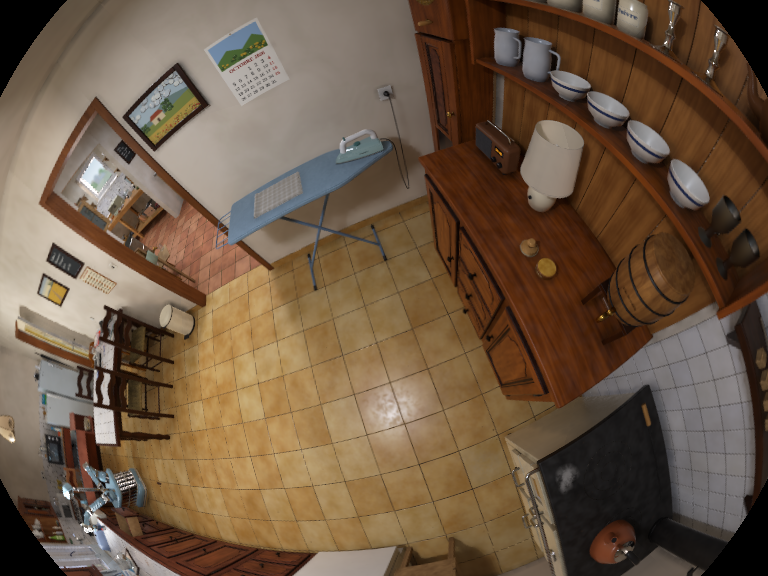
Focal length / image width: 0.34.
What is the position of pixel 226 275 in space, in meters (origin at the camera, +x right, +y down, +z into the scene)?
(-1.723, -0.137, 2.465)

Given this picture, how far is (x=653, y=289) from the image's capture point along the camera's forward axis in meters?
0.361

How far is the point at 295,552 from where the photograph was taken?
1196 millimetres

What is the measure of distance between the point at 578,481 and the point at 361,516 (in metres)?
1.445

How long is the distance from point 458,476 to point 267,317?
6.401 feet

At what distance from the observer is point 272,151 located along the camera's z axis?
1342mm

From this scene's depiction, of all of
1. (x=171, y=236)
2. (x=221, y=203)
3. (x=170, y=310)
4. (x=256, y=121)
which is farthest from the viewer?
(x=171, y=236)

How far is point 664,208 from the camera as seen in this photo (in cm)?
31.9

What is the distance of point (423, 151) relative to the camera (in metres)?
1.711

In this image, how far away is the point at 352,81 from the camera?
3.660 ft

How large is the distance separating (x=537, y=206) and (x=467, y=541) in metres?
2.024

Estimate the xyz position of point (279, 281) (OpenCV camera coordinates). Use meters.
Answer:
(-0.955, -0.059, 2.230)

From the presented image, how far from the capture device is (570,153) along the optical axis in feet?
1.856

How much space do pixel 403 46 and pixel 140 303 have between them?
3249 mm

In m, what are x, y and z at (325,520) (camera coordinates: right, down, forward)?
(-0.429, 1.704, 1.315)

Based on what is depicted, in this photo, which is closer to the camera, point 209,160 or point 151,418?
point 209,160

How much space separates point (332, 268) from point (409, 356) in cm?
97.6

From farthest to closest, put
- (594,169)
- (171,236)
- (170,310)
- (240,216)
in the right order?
(171,236)
(170,310)
(240,216)
(594,169)

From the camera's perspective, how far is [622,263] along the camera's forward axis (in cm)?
48.9

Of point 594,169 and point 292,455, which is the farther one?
point 292,455

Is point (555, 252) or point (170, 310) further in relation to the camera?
point (170, 310)

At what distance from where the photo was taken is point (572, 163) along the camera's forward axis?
1.952 ft

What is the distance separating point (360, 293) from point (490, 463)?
1.544 metres
